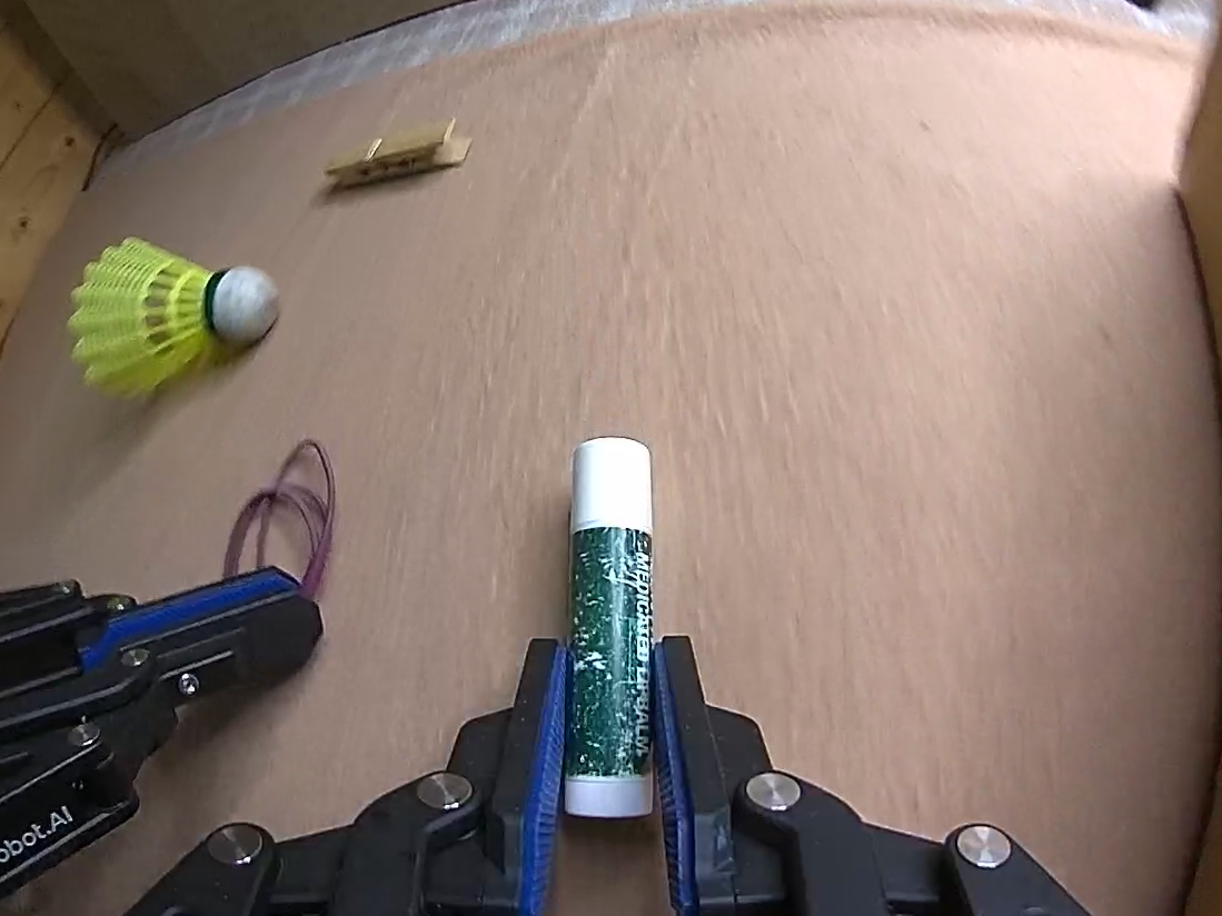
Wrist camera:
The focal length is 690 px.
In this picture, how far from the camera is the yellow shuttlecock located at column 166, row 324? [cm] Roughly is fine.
20
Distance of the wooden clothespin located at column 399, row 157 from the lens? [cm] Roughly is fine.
21
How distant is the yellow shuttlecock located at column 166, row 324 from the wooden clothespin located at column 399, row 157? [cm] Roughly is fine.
10
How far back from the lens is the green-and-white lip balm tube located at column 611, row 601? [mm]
119
